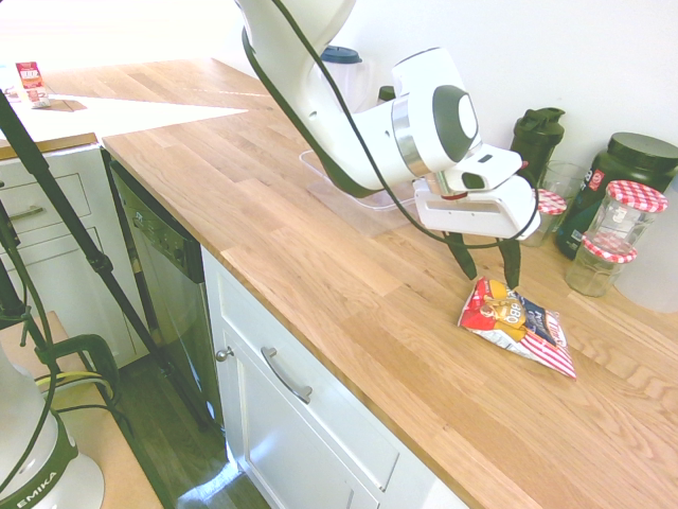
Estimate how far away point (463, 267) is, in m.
0.669
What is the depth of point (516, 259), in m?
0.578
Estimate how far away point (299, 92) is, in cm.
39.9
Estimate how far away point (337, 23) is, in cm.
32.5
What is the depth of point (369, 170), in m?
0.479
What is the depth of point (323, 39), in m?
0.336
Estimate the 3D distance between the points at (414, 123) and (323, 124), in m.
0.097
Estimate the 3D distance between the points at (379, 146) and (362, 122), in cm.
4.0
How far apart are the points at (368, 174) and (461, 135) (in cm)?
11.0
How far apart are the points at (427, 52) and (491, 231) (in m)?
0.241
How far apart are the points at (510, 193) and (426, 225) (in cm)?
18.6
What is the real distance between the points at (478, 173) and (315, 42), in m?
0.267
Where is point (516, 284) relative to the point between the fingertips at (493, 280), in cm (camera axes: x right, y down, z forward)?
1.6, 0.3, -4.7
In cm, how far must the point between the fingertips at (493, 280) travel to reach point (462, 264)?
5.3
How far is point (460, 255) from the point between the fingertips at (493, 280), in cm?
6.3
